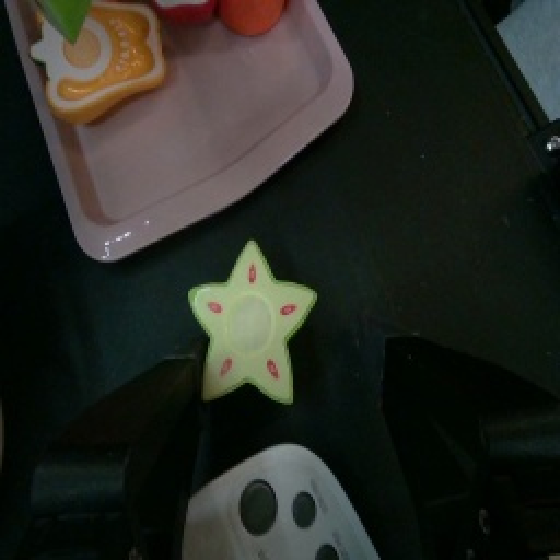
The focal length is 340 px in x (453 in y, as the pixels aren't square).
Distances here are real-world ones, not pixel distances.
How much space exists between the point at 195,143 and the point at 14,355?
0.387 ft

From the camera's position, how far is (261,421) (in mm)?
156

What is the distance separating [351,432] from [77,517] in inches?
4.50

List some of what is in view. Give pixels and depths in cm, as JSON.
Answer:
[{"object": "pink tray", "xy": [263, 121], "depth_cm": 18.5}]

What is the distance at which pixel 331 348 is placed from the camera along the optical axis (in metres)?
0.162

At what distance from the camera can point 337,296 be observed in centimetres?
16.7

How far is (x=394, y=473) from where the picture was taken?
0.499 ft

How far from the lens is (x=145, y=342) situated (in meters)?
0.163

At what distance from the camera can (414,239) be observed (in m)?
0.172

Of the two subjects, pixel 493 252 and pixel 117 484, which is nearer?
pixel 117 484

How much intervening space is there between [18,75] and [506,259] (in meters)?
0.275

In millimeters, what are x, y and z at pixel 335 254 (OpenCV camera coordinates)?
(27, -10, 171)

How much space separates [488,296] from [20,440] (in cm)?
22.6

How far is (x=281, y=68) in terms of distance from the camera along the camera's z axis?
0.191 m

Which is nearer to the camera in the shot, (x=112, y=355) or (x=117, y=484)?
(x=117, y=484)

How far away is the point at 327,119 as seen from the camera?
0.178 metres

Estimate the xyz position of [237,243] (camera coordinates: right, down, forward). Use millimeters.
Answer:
(-22, -14, 172)
